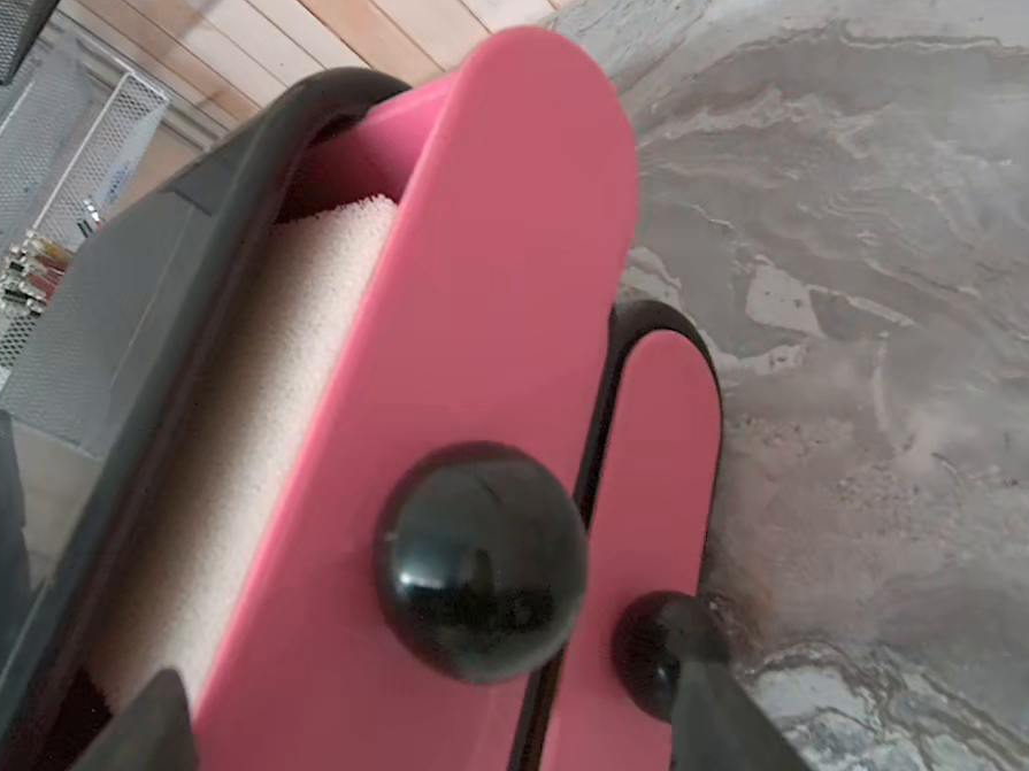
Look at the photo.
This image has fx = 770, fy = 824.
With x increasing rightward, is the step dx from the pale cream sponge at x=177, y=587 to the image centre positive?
yes
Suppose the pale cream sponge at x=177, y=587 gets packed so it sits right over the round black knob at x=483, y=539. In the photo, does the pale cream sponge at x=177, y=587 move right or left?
right
